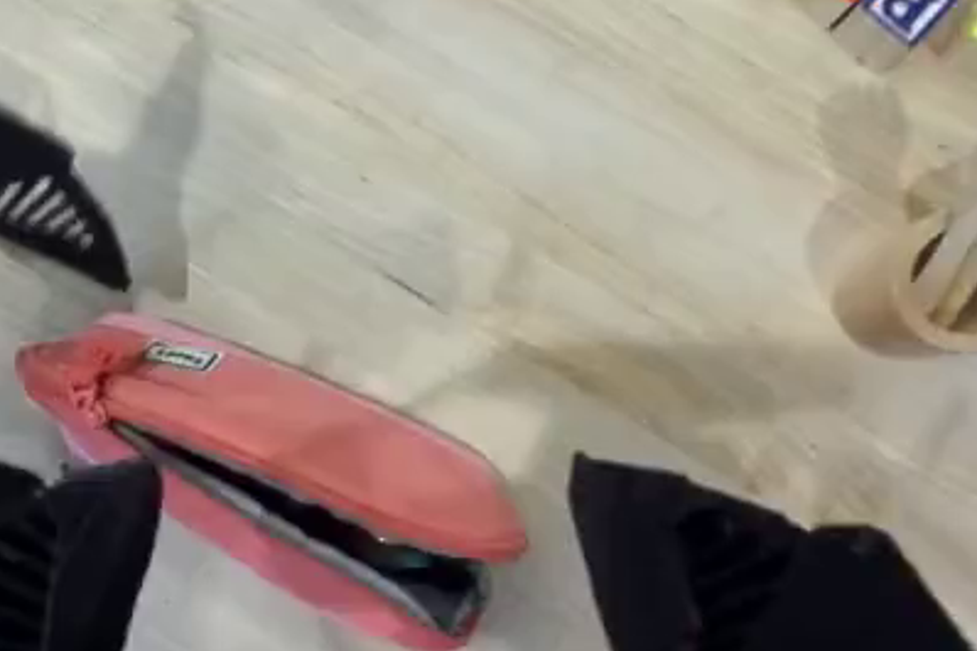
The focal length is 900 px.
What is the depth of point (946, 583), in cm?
41.1
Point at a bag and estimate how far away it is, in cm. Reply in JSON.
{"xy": [339, 495], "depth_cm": 35.3}
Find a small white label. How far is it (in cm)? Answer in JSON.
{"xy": [187, 357], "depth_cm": 40.3}
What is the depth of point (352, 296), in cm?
43.8
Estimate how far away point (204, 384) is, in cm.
38.5
